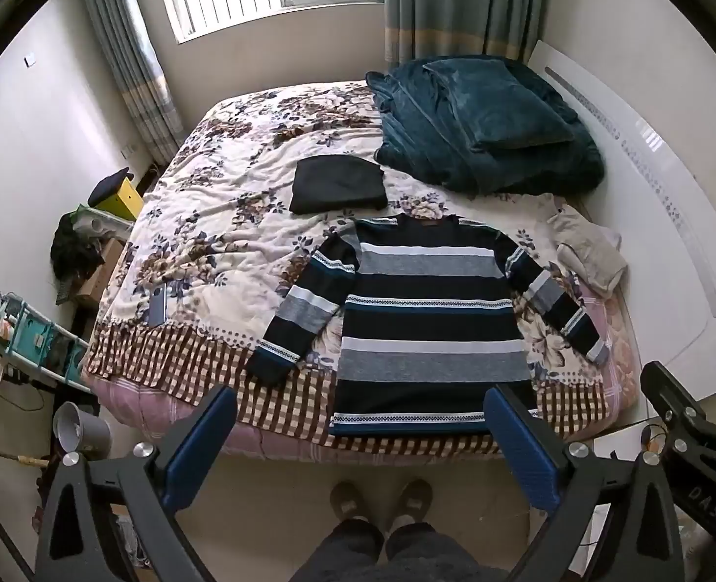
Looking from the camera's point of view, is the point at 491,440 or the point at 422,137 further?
the point at 422,137

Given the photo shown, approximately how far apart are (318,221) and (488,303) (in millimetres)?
597

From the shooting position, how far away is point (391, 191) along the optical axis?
1.04 meters

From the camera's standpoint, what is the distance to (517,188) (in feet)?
3.27

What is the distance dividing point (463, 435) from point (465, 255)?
1.703 ft

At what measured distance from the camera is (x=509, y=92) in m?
0.89

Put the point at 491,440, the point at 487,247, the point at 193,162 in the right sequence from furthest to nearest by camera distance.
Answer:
the point at 193,162 → the point at 487,247 → the point at 491,440

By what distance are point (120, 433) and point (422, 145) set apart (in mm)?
1959

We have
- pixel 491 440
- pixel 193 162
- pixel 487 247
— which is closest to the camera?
pixel 491 440

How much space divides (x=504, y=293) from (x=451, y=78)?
3.309 ft

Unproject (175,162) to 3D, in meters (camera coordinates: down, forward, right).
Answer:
(-0.722, 1.335, -1.016)

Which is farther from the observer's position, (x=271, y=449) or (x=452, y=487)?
(x=452, y=487)

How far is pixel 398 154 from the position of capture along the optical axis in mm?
1084

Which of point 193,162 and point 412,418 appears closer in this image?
point 412,418

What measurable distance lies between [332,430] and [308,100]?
1.62 meters

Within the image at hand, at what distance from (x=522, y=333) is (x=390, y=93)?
1.23 m

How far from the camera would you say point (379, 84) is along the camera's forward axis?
1.31 meters

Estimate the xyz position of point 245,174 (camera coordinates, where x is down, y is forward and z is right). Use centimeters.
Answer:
(-49.9, 114.5, -47.7)

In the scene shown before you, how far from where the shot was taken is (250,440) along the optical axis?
0.67 metres

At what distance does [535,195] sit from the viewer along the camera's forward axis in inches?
39.60

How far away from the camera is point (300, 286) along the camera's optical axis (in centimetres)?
83.4

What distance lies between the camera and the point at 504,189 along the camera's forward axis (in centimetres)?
100.8

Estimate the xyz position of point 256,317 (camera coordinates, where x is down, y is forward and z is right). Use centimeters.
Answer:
(7.4, 80.5, -28.5)
